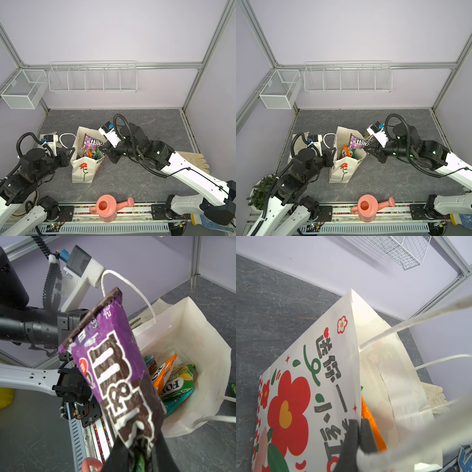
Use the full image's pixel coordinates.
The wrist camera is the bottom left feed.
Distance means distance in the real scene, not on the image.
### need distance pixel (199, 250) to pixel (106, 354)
about 33.4 inches

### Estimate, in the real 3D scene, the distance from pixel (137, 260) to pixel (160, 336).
about 18.7 inches

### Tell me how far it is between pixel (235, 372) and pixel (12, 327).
about 21.7 inches

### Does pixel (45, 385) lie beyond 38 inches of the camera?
nope

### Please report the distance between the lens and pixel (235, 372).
about 14.5 inches

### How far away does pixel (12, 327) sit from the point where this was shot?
about 9.0 inches

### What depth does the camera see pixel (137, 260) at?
about 22.7 inches

